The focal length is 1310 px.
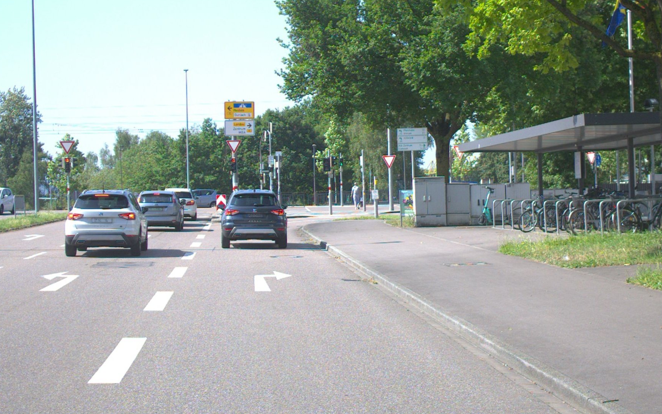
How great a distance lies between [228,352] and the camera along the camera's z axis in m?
12.4

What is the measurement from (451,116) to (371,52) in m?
4.80

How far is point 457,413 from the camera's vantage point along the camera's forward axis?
29.9ft

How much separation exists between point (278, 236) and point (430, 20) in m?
13.5

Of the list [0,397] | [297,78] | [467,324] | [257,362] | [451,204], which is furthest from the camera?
[297,78]

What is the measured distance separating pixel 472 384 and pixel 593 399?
160 centimetres

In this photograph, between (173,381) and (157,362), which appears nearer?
(173,381)

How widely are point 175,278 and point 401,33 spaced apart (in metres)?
22.9

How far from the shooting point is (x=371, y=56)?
141ft

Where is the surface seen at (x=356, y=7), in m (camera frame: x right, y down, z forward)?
(0.86, -6.76, 44.68)

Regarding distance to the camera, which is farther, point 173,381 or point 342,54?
point 342,54

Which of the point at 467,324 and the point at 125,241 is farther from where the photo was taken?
the point at 125,241

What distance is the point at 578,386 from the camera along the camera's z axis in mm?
9625

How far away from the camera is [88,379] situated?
10582 mm

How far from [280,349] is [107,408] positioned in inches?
146

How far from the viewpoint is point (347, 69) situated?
4556cm

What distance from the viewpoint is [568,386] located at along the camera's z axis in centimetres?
967

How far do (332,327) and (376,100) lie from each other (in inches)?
1177

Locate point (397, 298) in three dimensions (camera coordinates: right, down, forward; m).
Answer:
(0.96, 1.30, 18.71)

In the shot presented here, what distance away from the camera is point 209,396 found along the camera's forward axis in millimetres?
9774

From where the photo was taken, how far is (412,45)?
154 ft

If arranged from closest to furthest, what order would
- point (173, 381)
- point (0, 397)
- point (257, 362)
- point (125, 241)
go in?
point (0, 397) → point (173, 381) → point (257, 362) → point (125, 241)

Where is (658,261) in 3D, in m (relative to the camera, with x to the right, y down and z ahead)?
(5.23, 0.87, 20.87)
